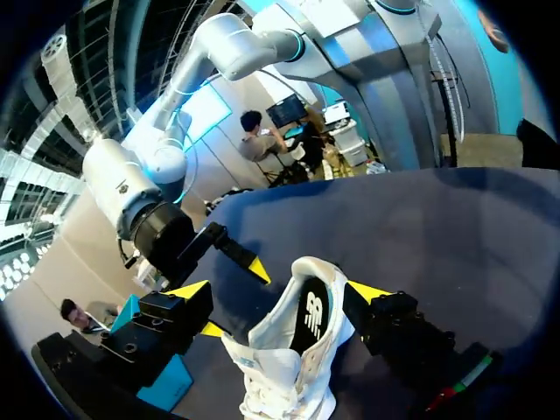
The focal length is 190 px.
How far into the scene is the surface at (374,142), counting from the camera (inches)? 28.0
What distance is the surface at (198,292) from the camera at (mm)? 92
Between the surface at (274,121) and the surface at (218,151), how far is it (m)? 0.977
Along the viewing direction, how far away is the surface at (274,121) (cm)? 246.1
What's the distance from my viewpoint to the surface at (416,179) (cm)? 32.2
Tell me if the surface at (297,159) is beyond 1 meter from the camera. yep
